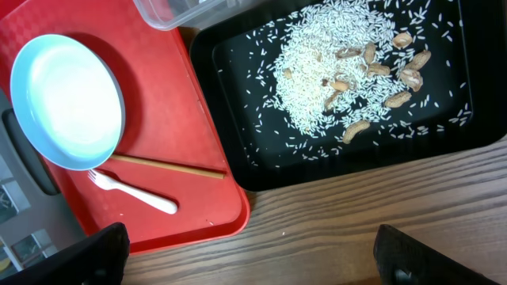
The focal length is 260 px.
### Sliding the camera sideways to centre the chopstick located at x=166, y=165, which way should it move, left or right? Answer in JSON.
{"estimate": "left"}

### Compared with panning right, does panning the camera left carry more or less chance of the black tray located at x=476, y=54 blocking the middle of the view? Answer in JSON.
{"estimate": "less"}

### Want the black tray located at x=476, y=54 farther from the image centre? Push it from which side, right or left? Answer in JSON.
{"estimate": "left"}

